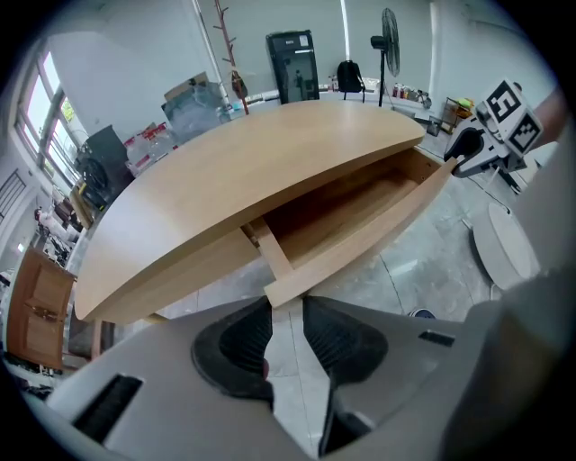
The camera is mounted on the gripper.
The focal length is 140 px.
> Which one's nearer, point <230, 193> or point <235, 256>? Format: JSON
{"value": "point <230, 193>"}
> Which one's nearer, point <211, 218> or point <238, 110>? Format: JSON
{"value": "point <211, 218>"}
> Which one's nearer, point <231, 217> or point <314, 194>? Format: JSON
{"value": "point <231, 217>"}
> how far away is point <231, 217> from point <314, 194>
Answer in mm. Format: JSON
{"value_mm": 176}
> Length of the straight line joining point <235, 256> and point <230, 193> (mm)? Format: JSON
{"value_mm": 108}
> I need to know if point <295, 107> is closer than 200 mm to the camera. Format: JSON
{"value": false}
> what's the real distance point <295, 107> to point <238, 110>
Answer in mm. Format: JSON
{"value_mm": 1670}
